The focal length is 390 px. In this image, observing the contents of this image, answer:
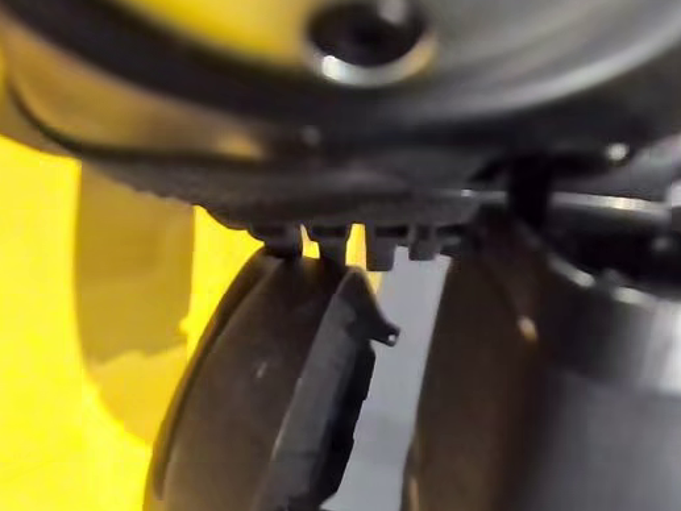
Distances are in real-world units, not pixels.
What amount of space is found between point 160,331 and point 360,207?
0.090m

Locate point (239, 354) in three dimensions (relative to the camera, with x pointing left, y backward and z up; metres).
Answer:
(0.034, -0.131, -0.033)

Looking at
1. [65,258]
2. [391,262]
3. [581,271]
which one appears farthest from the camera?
[391,262]

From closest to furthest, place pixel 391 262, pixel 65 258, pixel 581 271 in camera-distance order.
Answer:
pixel 581 271, pixel 65 258, pixel 391 262

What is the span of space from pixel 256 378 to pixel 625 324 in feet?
0.357

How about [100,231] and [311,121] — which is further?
[100,231]

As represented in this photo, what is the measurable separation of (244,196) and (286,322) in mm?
74

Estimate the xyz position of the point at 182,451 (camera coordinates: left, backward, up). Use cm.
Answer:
(5.2, -12.6, -6.4)

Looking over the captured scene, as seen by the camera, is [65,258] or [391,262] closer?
[65,258]

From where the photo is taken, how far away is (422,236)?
0.335 ft

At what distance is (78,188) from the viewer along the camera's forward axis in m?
0.103

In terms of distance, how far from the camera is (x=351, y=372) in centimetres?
18.8

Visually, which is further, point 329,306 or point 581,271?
point 329,306

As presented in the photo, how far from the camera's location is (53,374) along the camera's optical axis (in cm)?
10.1

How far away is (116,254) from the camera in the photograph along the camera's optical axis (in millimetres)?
113

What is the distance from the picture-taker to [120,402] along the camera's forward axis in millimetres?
117

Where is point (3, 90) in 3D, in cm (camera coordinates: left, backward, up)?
(7.0, -8.7, 3.4)

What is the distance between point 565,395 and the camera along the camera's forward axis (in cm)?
4.8

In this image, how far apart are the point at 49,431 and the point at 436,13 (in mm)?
124

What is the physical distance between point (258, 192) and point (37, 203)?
64mm

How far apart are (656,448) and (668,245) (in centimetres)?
2.6

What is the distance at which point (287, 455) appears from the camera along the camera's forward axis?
164 millimetres

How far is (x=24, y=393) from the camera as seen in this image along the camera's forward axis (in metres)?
0.095
